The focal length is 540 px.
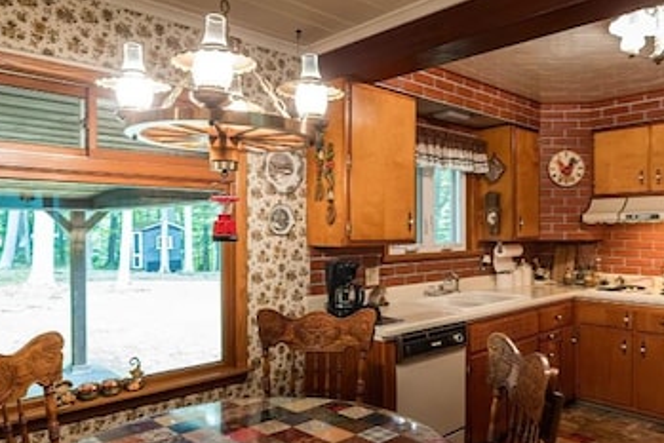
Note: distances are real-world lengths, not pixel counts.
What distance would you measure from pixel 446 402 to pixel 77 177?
221cm

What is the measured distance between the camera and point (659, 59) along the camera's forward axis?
2578 mm

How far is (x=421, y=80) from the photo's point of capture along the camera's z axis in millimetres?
3431

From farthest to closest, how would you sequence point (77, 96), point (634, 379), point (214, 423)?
point (634, 379) → point (77, 96) → point (214, 423)

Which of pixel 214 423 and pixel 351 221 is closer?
pixel 214 423

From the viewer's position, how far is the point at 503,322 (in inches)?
134

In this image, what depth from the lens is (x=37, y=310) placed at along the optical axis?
2.47 meters

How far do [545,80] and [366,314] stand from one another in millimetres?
2450

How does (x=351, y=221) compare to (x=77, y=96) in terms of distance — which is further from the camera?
(x=351, y=221)

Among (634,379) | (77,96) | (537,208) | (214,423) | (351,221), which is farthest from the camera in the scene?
(537,208)

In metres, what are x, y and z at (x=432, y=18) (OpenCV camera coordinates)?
(0.46, -0.90, 2.46)

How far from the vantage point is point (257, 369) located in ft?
9.39

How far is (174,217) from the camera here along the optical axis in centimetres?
285

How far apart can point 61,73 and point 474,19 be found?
1.73 m

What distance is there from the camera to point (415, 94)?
3.40 meters

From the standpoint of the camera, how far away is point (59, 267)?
2.55 meters

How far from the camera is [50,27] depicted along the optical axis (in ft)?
7.69

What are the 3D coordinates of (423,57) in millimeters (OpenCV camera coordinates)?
(448, -773, 2620)

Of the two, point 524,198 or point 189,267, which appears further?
point 524,198

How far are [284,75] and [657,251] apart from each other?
3.23 m

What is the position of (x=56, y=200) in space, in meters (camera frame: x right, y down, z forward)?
(-1.22, -0.08, 2.51)

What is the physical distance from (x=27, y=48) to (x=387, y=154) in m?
1.80

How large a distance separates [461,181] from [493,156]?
0.33 m
